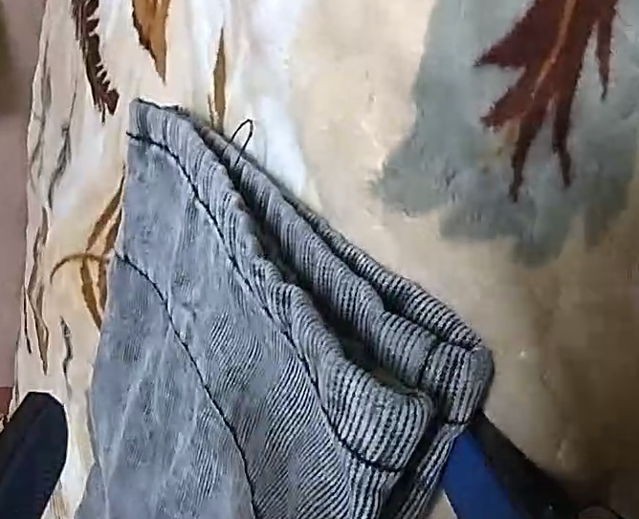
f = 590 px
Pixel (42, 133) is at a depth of 0.566 m.
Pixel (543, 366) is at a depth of 0.105 m.
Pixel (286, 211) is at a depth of 0.160 m.
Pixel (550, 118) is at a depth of 0.101 m.
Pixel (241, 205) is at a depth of 0.168 m.
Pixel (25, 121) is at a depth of 0.622 m.
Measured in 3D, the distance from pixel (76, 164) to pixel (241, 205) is 0.273 m.
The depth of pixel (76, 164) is 0.391 m.
